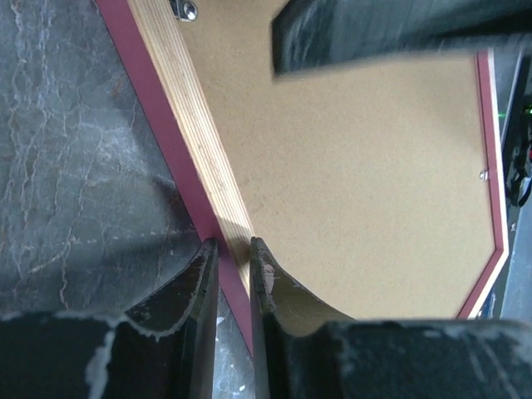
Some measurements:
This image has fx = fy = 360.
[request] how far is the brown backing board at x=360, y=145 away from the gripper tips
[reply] 11.4 cm
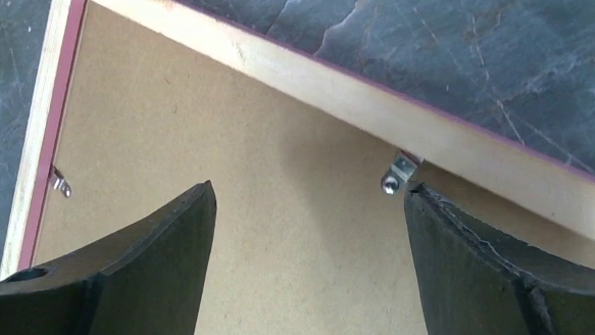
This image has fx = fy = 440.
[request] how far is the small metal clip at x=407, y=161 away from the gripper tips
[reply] 3.8 cm
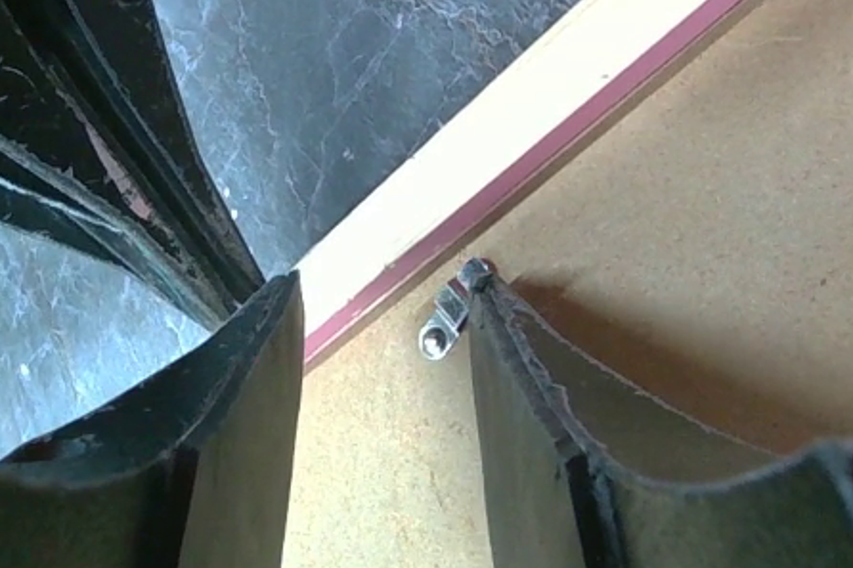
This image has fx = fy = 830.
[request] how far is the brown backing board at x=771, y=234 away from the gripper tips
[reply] 6.5 cm
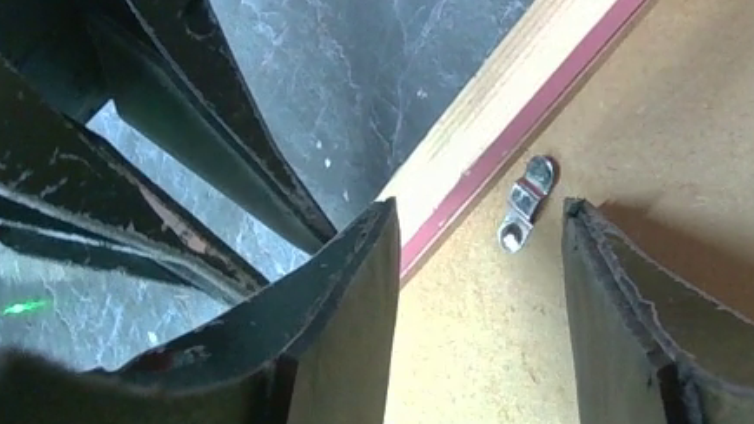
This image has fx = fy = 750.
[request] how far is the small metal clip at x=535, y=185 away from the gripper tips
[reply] 1.9 cm
